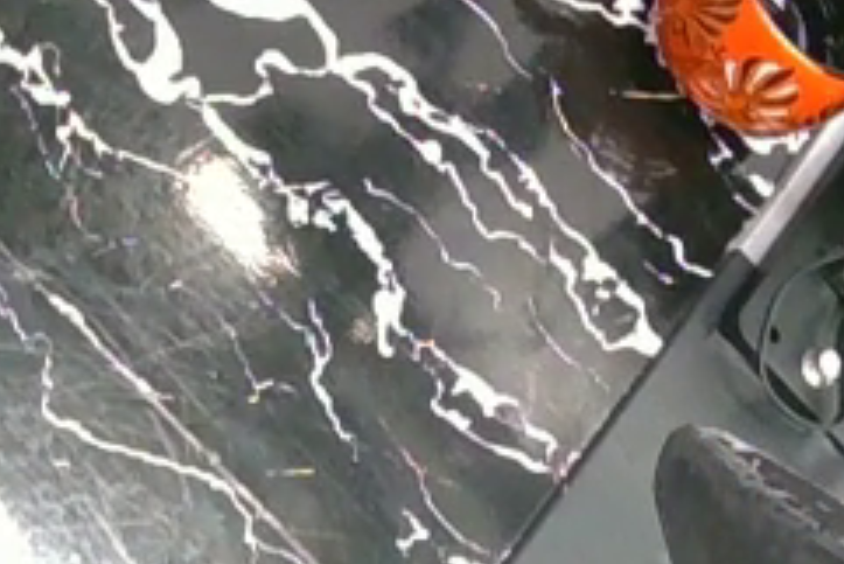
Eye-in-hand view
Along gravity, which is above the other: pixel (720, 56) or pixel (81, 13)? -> The one that's higher is pixel (720, 56).
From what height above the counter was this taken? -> The lens's height over the counter is 375mm.
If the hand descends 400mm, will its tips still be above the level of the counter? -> No.
